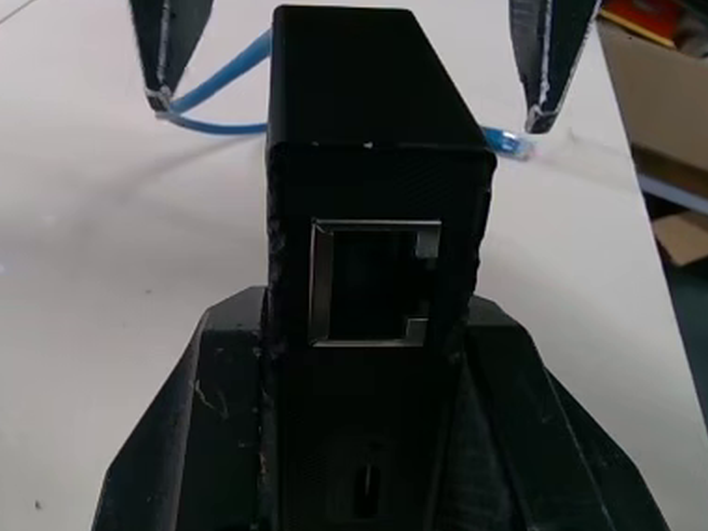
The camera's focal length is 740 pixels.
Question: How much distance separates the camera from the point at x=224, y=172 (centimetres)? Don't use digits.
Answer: thirty-five centimetres

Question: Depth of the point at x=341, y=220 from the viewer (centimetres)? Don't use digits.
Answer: seven centimetres

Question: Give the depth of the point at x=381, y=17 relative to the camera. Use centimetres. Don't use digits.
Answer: ten centimetres

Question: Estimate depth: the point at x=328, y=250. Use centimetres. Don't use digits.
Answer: seven centimetres

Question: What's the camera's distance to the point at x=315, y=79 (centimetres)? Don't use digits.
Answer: eight centimetres

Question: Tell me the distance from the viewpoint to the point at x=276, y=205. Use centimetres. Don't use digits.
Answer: seven centimetres

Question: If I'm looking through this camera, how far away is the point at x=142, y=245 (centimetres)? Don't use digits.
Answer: thirty centimetres

